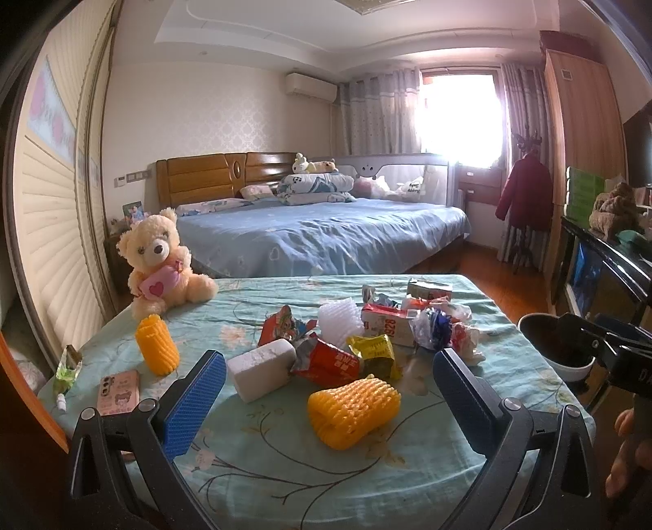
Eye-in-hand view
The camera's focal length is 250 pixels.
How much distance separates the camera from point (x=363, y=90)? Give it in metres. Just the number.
2.710
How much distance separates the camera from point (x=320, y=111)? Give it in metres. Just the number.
3.000
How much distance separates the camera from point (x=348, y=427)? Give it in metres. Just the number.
0.181
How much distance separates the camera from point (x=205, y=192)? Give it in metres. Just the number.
2.153
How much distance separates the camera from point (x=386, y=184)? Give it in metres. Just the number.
2.471
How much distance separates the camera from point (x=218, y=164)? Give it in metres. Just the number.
2.202
